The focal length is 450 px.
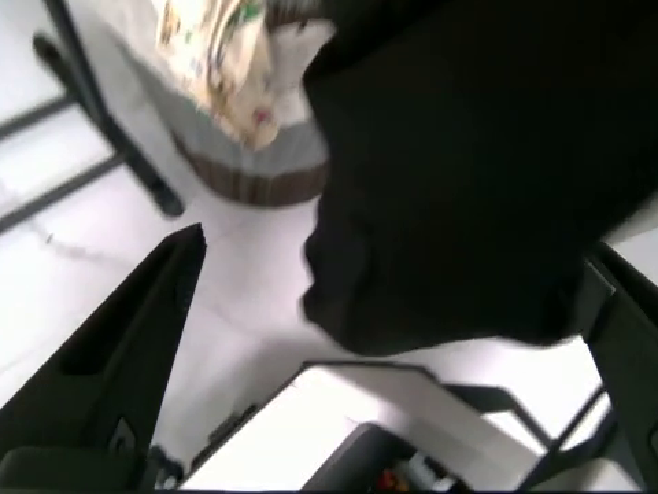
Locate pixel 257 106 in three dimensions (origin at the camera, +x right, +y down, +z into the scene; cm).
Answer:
(-6.8, -13.4, 42.6)

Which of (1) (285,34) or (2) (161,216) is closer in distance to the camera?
(1) (285,34)

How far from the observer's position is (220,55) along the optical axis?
1.228ft

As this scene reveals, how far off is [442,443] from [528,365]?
0.419 metres

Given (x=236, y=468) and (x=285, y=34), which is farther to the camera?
(x=236, y=468)

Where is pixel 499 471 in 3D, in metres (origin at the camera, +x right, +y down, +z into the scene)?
(0.202, 0.265, 0.516)

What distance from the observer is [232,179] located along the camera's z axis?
707 mm

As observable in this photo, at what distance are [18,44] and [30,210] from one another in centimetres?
33.4

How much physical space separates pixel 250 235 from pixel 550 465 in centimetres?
60.2

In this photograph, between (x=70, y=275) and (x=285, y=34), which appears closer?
(x=285, y=34)

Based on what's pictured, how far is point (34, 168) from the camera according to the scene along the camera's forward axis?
754 mm

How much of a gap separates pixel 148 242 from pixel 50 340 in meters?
0.208

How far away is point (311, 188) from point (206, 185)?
18.9 centimetres

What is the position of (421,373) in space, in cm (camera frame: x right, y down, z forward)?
(11.7, 16.0, 55.4)

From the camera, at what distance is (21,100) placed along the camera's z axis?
78.6cm

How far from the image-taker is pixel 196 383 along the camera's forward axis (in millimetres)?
712

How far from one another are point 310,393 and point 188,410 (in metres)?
0.291

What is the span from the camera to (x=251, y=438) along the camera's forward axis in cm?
48.6

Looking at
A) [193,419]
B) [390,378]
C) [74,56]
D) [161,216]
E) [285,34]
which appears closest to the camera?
[285,34]

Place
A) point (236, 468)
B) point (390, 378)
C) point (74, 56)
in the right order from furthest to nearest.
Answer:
point (74, 56)
point (390, 378)
point (236, 468)

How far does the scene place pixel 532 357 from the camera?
0.858 meters

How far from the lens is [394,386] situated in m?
0.530

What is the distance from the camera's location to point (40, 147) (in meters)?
0.767
